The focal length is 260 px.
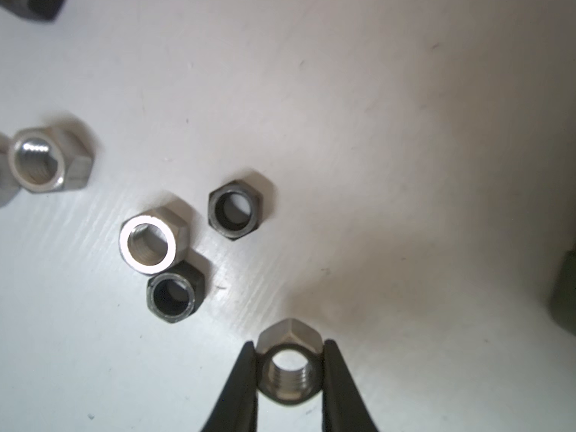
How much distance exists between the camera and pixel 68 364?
12.2 cm

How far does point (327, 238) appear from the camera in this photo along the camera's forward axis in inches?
4.47

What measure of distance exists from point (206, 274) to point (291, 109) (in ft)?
0.253

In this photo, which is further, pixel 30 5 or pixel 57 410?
pixel 57 410

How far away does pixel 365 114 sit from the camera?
0.344 ft

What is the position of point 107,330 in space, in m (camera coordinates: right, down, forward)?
(-0.084, 0.049, 0.120)

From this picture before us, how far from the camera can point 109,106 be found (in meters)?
0.105

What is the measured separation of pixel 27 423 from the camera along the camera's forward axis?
0.127 metres

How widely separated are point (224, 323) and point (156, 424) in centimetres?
6.0

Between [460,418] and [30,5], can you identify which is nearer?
[30,5]

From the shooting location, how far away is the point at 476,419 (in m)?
0.126

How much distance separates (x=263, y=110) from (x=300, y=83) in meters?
0.018

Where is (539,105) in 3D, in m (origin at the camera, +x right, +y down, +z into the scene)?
(0.105, -0.043, 0.104)

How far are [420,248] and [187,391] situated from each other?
0.414ft

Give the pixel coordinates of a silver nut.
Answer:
(289,376)

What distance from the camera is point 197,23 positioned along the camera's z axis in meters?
0.100

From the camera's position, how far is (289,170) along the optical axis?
109mm
